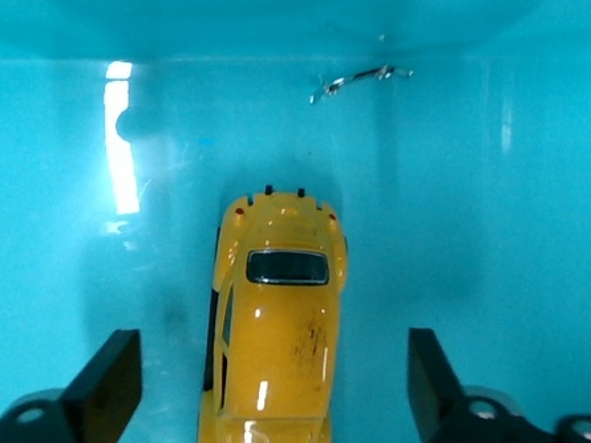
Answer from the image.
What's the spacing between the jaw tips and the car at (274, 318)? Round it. 2 centimeters
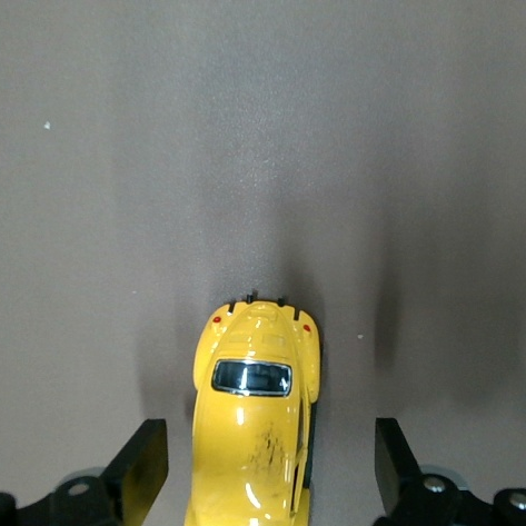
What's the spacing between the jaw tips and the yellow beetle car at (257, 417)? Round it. 3 centimeters
